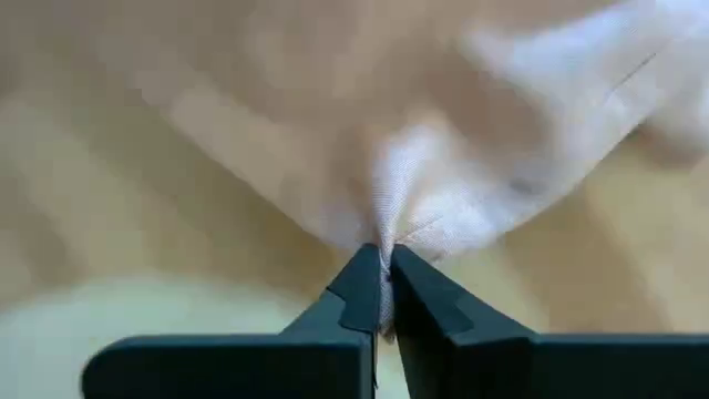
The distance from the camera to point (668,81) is one hundred thirty-seven millimetres.
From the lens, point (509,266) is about one hundred fifty-three millimetres away.
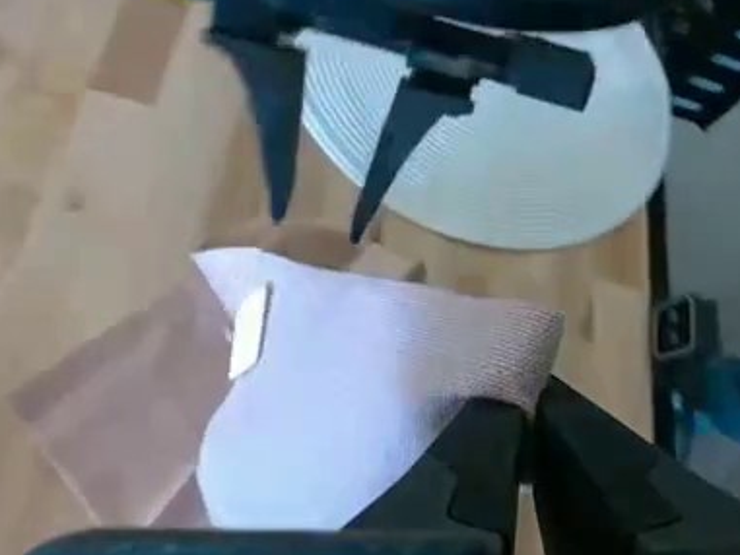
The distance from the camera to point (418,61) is two hundred forty millimetres.
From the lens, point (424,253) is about four hundred seventy-three millimetres away.
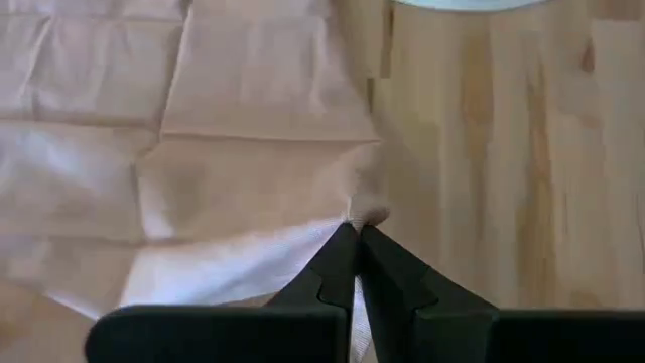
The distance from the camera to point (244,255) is two hundred twenty-two millimetres.
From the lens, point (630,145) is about two hundred sixty-eight millimetres away.
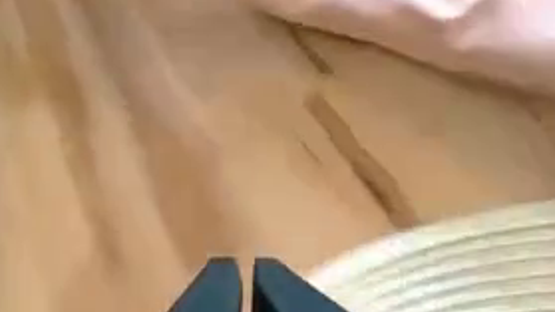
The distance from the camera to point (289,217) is two hundred seventy-six millimetres.
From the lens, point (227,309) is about eighty-two millimetres away.
